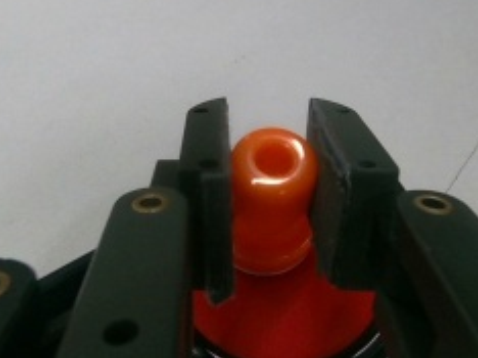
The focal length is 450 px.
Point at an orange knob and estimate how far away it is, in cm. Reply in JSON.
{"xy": [274, 162], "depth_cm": 10.0}
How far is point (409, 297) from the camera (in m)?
0.075
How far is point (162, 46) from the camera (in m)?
0.172
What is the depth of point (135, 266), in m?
0.060
